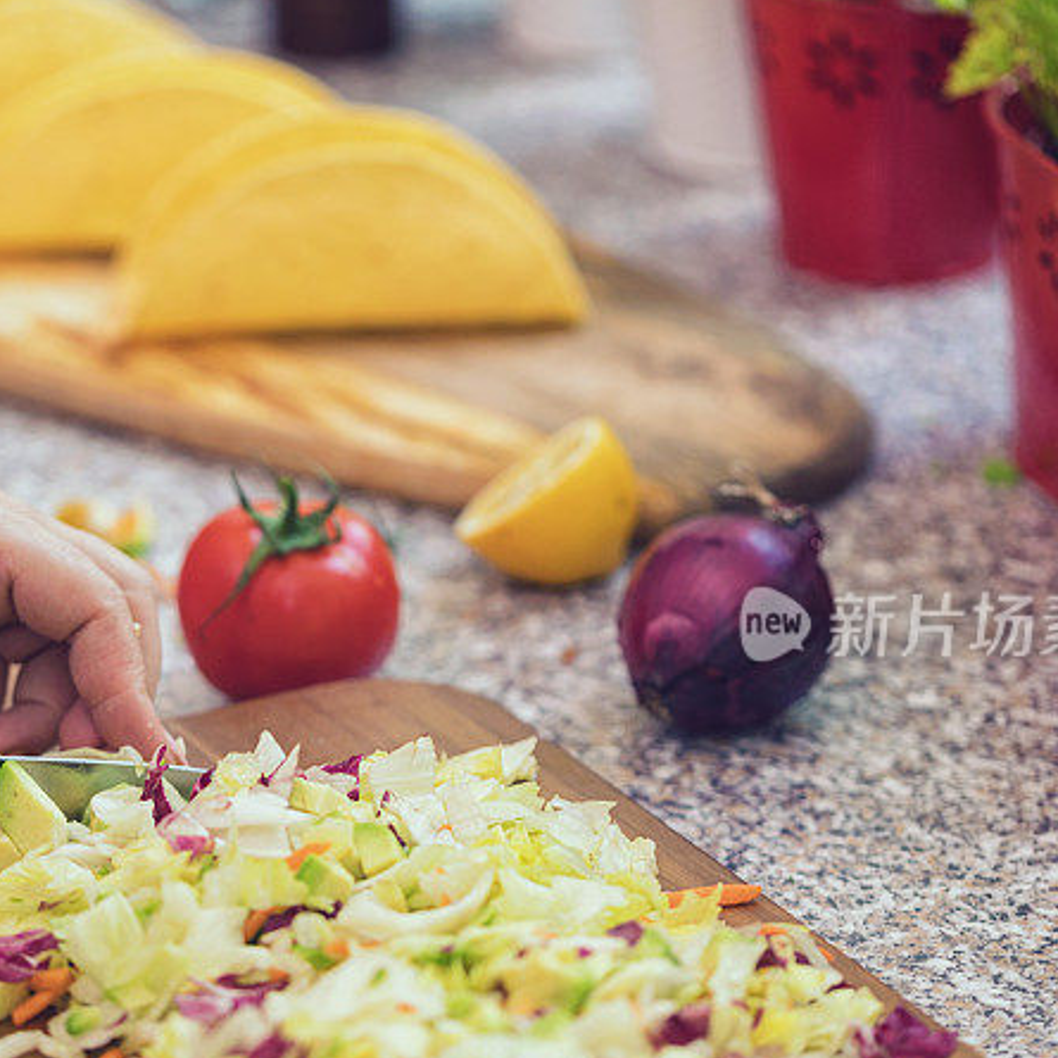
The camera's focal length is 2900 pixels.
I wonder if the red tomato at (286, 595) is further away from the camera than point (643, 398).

no

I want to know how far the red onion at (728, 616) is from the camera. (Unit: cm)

approx. 86.2 cm

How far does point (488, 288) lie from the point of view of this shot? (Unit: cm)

approx. 113.0 cm

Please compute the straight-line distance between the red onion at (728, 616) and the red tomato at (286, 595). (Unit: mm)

approx. 136 mm

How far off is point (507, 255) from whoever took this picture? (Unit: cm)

approx. 112.4 cm

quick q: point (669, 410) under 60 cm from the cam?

no

